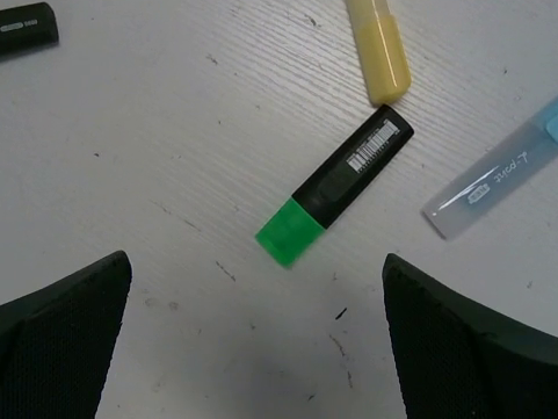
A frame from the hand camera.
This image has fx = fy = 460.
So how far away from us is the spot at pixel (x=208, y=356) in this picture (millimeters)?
280 millimeters
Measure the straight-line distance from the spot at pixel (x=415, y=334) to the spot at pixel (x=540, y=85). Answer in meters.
0.198 meters
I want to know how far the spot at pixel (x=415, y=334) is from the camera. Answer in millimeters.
114 millimeters
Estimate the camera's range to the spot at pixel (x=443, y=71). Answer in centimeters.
25.3 centimeters
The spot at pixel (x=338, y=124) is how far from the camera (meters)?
0.262 meters
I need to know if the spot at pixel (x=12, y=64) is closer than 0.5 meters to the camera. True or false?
True
